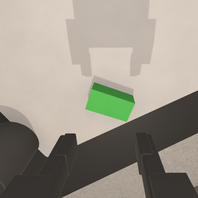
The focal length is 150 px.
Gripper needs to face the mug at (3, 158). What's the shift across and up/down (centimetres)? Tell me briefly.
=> Slide 14.8 centimetres to the left and 6.3 centimetres down.
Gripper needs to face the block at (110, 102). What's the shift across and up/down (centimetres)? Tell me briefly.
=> Slide 0.1 centimetres to the right and 0.5 centimetres up.
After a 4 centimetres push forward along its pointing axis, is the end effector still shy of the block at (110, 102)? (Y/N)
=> Y.
